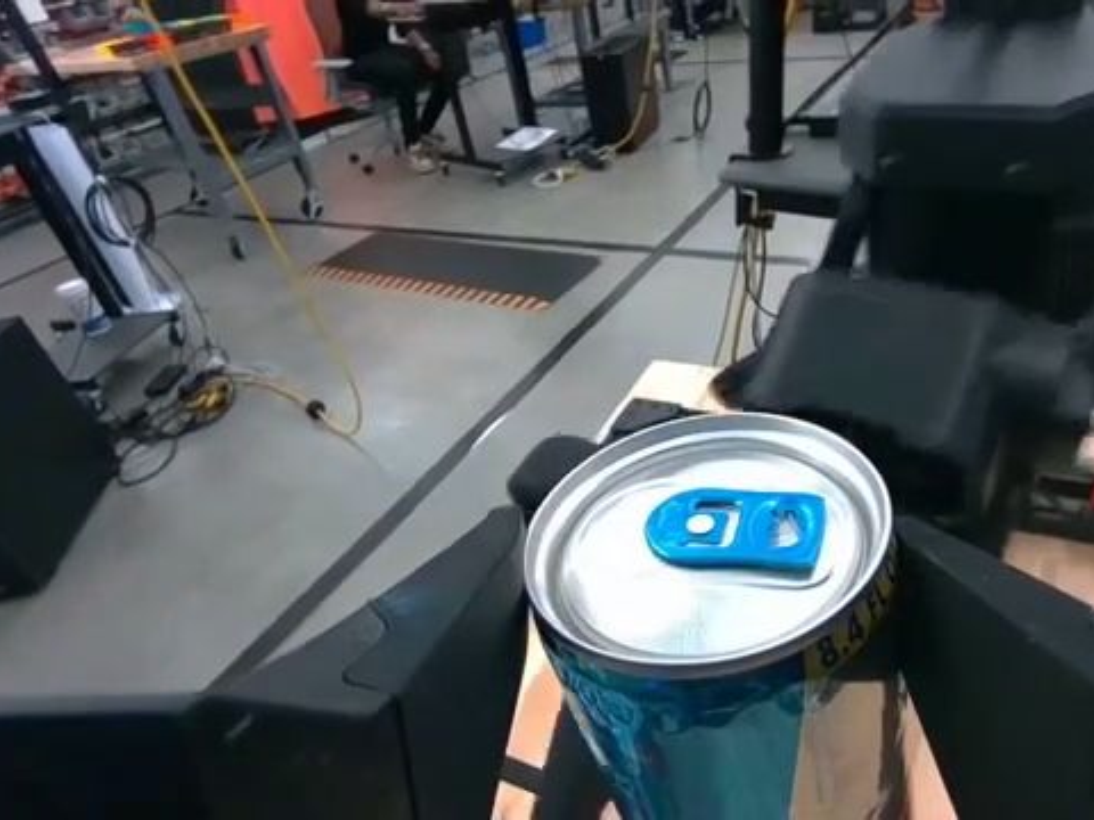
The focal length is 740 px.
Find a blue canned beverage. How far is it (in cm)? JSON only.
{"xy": [712, 554], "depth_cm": 9.4}
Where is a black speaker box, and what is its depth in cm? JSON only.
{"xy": [7, 447], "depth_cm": 199.1}
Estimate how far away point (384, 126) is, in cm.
538.2
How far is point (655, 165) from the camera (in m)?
4.29
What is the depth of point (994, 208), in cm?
17.3
